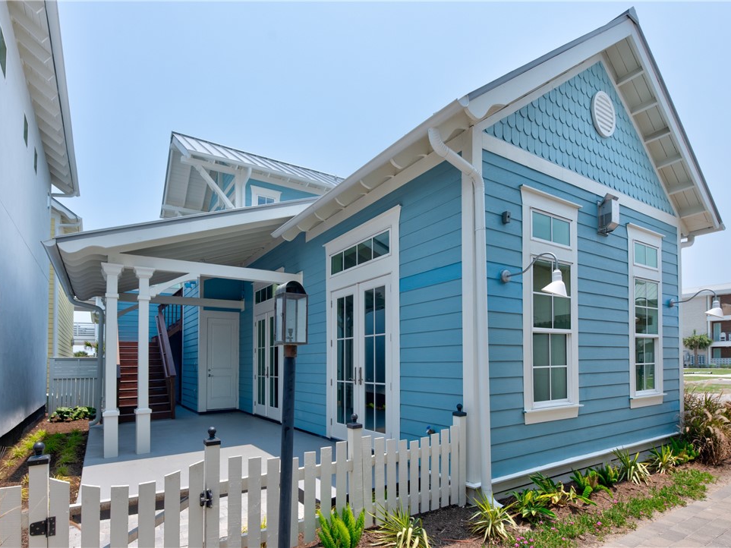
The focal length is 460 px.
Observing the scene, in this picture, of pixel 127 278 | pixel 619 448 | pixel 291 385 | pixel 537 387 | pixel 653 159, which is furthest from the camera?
pixel 127 278

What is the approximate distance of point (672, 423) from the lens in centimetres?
666

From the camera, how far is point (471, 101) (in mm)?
3895

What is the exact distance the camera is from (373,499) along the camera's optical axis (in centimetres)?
363

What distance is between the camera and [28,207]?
28.4 feet

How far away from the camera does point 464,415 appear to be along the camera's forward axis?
4.00 meters

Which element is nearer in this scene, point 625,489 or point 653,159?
point 625,489

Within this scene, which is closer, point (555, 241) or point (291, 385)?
point (291, 385)

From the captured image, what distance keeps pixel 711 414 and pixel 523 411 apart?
4.10 m

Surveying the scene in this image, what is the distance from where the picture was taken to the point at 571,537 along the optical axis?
11.8 ft

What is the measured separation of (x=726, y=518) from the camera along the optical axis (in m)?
4.16

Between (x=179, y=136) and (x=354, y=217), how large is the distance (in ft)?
21.0

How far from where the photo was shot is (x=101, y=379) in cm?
854

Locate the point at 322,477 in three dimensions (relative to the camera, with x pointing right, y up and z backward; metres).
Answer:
(-0.31, -1.47, -3.36)

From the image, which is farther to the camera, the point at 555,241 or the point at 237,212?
the point at 237,212

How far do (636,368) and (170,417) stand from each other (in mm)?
8419

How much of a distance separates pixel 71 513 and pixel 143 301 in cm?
285

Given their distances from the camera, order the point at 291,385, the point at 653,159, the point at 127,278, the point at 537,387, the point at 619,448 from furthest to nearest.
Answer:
1. the point at 127,278
2. the point at 653,159
3. the point at 619,448
4. the point at 537,387
5. the point at 291,385

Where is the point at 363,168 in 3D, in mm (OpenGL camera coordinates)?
(-16, 1165, -5098)

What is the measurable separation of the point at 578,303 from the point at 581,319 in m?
0.19

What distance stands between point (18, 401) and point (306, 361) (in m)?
5.09

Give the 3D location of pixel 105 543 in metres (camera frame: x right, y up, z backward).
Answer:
(-2.04, -2.11, -3.67)

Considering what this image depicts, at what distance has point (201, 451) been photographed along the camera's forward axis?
6.21 meters
